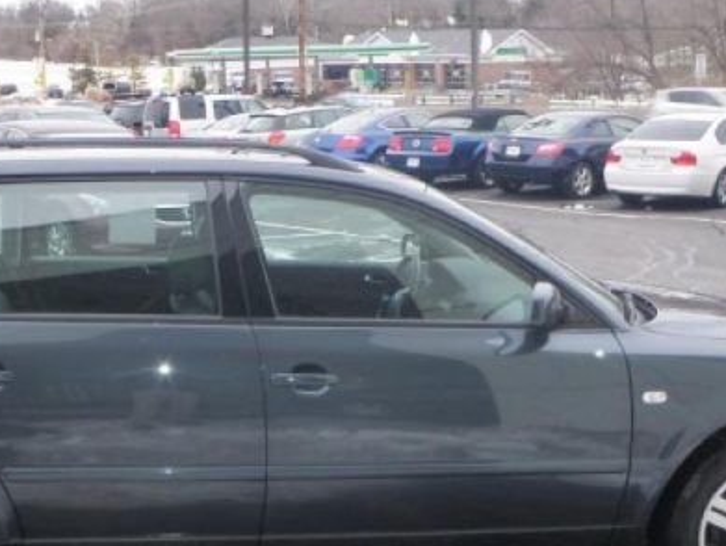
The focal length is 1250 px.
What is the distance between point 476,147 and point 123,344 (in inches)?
781

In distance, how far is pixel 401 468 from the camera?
4.05m

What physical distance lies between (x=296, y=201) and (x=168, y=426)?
873mm

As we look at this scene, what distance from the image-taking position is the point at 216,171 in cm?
417

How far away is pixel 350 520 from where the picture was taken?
4.05 metres

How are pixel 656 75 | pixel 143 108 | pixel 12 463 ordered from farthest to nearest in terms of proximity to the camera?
pixel 656 75 > pixel 143 108 > pixel 12 463

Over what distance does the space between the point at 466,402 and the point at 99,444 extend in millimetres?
1188

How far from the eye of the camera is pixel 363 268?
4243 millimetres

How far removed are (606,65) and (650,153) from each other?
45.4m

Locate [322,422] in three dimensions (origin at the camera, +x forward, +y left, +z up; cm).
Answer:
(399, 13, -48)

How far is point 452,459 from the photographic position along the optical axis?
13.4 feet

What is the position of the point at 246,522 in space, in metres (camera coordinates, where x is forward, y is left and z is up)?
(3.99, 0.38, -0.81)

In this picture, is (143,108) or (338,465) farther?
(143,108)

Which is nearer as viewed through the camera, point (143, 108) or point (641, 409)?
point (641, 409)

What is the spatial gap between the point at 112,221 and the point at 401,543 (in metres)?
1.42

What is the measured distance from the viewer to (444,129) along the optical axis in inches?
951

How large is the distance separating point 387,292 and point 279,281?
14.6 inches

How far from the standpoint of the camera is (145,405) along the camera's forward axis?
3889 mm

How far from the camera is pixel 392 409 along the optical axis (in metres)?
4.03

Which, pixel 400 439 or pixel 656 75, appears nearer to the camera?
pixel 400 439

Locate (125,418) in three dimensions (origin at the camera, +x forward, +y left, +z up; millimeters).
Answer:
(3878, 747, -457)

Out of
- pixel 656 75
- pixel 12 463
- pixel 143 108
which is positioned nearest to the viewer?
pixel 12 463

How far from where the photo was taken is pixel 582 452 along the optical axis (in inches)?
164
